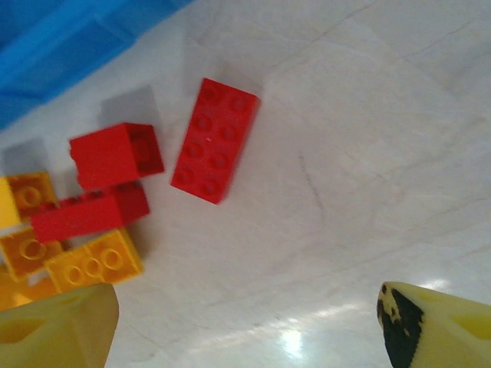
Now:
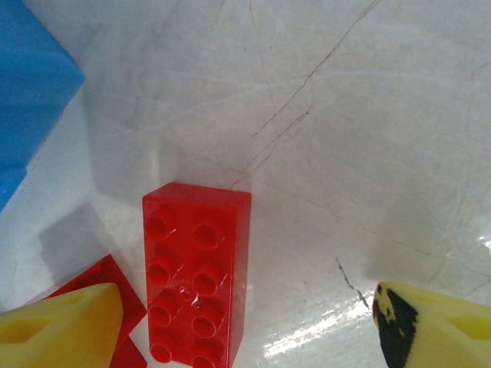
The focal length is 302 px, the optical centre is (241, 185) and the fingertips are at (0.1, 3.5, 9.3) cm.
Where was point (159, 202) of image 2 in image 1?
[213, 81]
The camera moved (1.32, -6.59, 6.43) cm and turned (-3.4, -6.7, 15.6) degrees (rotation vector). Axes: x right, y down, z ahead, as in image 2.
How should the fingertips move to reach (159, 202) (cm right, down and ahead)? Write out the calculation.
Same point in image 1: (213, 81)
Lens distortion: small
Corrected for the turn = (213, 81) rotated by (3.4, 6.7, -15.6) degrees = (218, 69)
Parallax in y = 69 - 202 = -133 px
Pixels from centre = 69 - 185 = -116 px
Depth = (focal length * move down - pixels from centre * move ahead) / parallax = (302 * (-6.59) - (-116) * 6.43) / (-133) = (-1990.18 - (-745.88)) / (-133) = -1244.3 / (-133) = 9.4 cm
Right of the camera = (x - centre x) * depth / focal length = (159 - 241) * 9.4 / 302 = -2.6 cm
Down from the camera = (y - centre y) * depth / focal length = (202 - 185) * 9.4 / 302 = 0.5 cm
From the fingertips = (right, down, depth) - fingertips = (-2.6, 0.5, 9.4) - (0.1, 3.5, 9.3) = (-2.7, -3.0, 0.1) cm
Would the fingertips close on that exact spot? no
